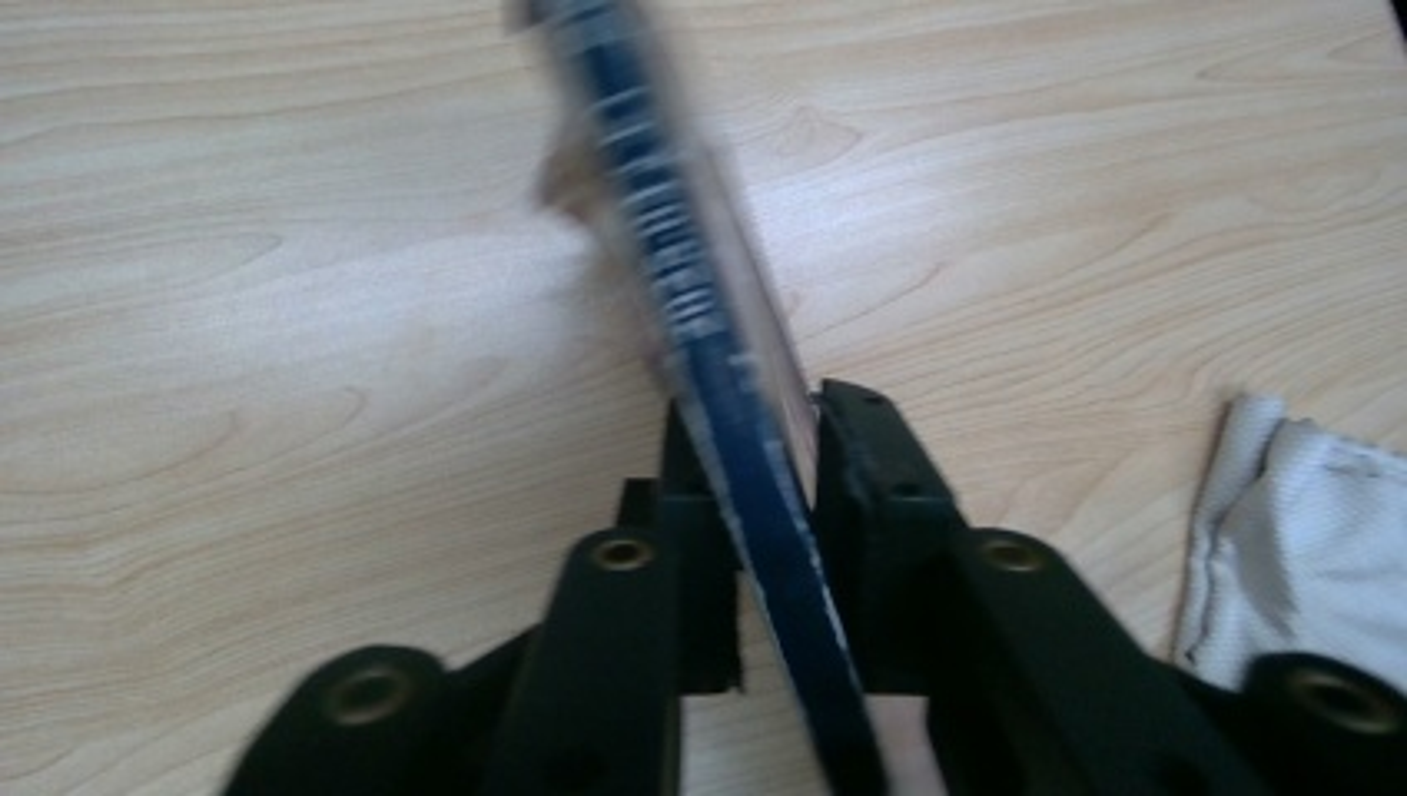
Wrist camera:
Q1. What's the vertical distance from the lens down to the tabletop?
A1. Approx. 27.1 cm

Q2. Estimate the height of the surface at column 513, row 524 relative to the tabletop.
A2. Approx. 0.0 cm

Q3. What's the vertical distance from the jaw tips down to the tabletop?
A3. Approx. 16.0 cm

